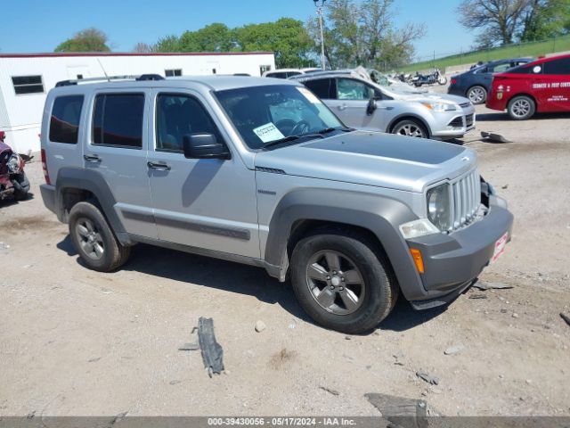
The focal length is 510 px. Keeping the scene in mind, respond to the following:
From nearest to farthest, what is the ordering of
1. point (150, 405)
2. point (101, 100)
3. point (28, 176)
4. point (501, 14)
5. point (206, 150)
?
point (150, 405) → point (206, 150) → point (101, 100) → point (28, 176) → point (501, 14)

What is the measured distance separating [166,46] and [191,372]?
79.7m

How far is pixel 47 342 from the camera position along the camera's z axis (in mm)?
4234

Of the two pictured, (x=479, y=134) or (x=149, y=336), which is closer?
(x=149, y=336)

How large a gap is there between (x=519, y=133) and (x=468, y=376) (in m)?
10.3

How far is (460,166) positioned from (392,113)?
6.79m

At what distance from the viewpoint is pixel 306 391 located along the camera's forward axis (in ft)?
11.0

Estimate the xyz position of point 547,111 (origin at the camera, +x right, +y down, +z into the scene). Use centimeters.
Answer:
(707, -275, 1373)

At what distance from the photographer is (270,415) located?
10.3 feet

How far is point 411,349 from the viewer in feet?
12.3

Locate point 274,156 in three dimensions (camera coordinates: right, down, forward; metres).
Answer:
(-0.08, -0.45, 4.02)

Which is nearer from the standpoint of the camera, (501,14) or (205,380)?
(205,380)

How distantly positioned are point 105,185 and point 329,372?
2982 mm

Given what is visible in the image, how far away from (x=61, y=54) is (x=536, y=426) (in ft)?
77.3

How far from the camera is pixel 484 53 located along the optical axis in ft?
168

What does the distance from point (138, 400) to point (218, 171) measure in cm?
185

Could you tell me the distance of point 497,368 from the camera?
3.40 metres

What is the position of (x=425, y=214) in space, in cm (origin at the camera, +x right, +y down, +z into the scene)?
(96, 0, 350)

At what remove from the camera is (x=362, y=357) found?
370cm

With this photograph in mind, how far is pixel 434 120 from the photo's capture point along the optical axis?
1023 centimetres

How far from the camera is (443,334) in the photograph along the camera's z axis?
3883mm

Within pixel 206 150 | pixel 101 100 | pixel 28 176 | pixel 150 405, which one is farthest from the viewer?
pixel 28 176

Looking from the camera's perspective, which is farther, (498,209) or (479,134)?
(479,134)
